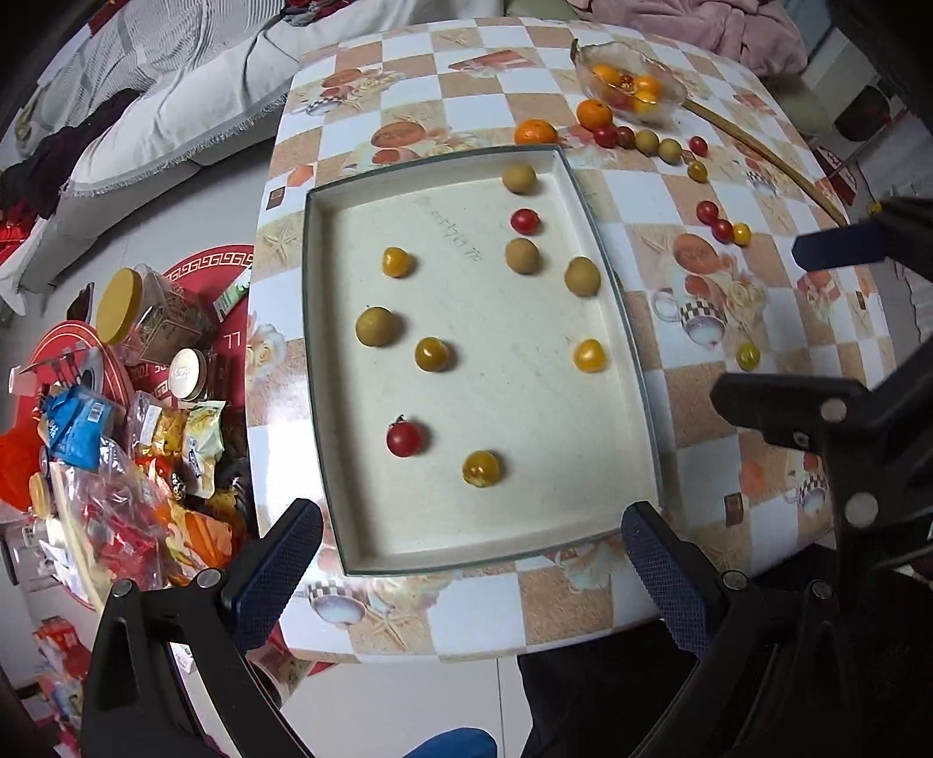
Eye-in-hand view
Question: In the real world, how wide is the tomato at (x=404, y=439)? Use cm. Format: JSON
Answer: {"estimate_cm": 2.4}

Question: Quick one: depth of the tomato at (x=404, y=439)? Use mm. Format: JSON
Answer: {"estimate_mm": 220}

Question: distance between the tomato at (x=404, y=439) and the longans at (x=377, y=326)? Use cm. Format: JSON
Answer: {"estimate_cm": 7.5}

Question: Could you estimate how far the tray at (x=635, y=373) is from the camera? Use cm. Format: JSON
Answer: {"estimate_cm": 21.3}

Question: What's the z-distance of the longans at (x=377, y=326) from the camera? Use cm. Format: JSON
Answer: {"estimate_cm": 22.6}

